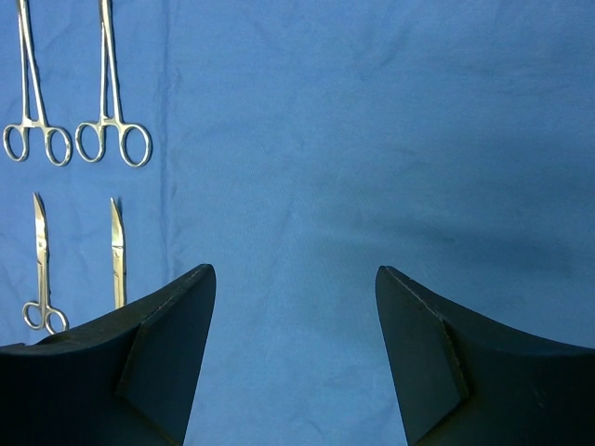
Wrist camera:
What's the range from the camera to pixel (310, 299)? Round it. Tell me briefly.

Approximately 25 centimeters.

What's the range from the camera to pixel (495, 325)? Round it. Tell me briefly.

Approximately 8 centimeters.

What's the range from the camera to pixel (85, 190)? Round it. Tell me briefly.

Approximately 29 centimeters.

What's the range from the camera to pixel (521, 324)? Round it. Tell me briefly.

Approximately 20 centimeters.

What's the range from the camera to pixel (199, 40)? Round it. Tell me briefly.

Approximately 23 centimeters.

